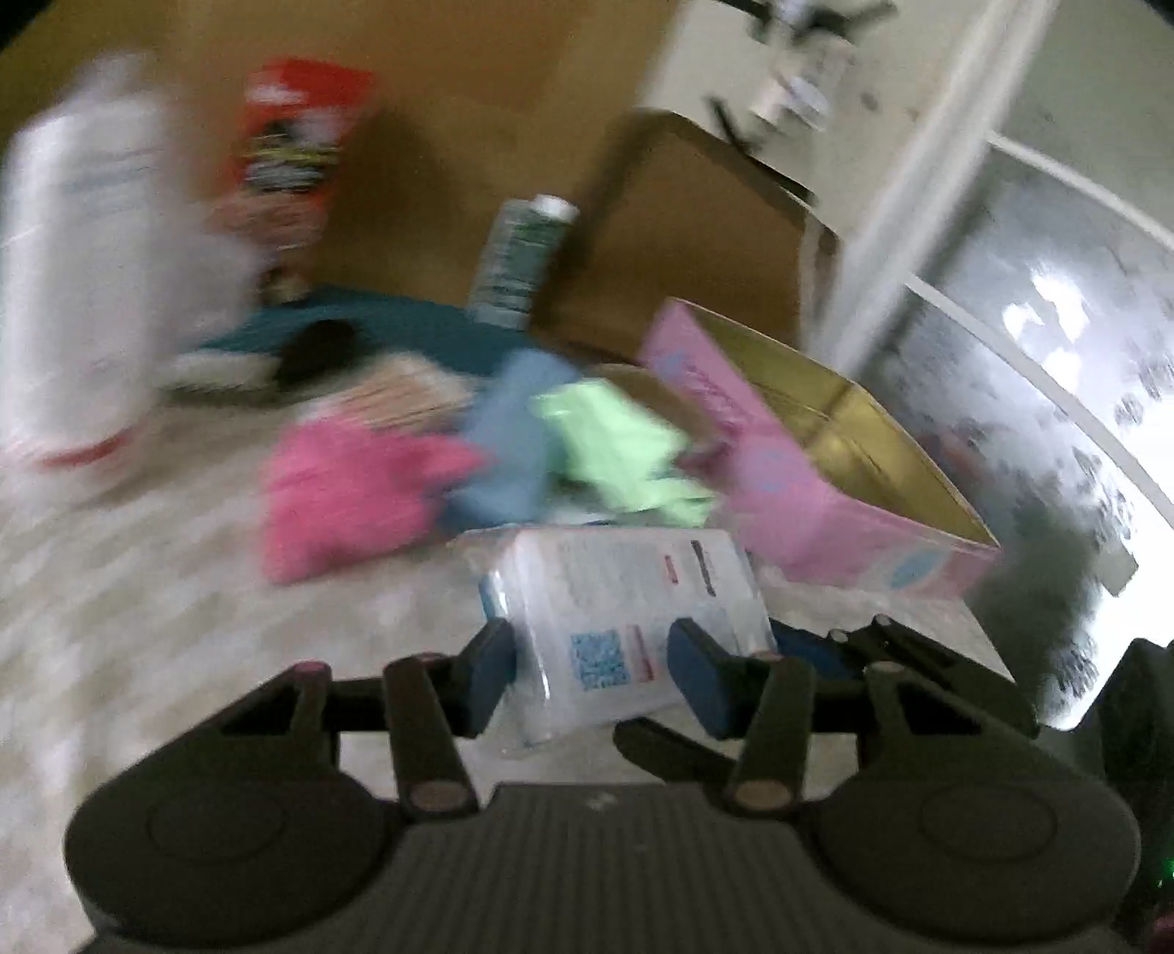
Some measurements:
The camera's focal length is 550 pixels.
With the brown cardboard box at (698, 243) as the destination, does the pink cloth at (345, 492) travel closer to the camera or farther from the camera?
Farther.
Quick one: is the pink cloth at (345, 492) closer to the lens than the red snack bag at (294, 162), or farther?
Closer.
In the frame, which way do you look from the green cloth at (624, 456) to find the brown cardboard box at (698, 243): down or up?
Up.
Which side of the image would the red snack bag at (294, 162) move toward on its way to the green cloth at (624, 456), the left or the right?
Right.
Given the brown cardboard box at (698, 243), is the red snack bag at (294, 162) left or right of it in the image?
Left.
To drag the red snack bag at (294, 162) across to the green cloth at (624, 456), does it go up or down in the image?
Down.
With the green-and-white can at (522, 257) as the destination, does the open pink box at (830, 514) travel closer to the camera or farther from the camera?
Farther.
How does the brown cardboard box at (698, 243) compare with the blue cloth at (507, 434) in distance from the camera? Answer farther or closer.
Farther.
